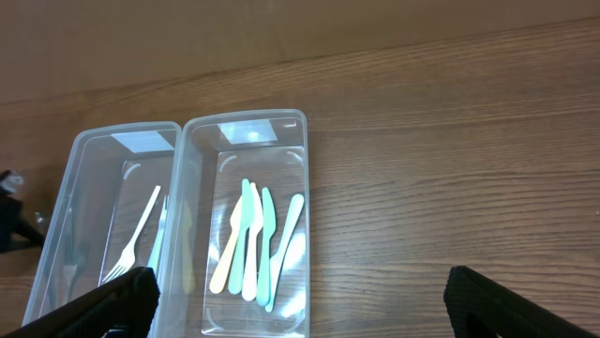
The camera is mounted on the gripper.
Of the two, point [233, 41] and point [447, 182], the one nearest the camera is point [447, 182].
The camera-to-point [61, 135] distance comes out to 62.0 centimeters.
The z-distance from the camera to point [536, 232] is 41.3 centimeters.
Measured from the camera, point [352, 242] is 44.8 centimeters away.
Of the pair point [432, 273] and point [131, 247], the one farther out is point [131, 247].
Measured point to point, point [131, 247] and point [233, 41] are 39.3 centimeters apart.
